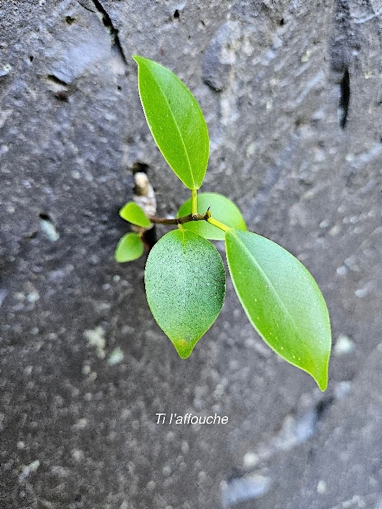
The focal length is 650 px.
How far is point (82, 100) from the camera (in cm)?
27.5
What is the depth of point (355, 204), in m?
0.33
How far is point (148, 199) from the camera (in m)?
0.29
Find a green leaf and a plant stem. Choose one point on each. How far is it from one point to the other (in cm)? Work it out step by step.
Green leaf: pixel (281, 302), depth ≈ 21.7 cm
Plant stem: pixel (190, 219), depth ≈ 23.7 cm
Difference in the image plane ≈ 4.2 cm
Depth difference = 23.7 - 21.7 = 2.0 cm
Total distance = √(difference in the image plane² + depth difference²) = √(4.2² + 2.0²) = 4.7 cm
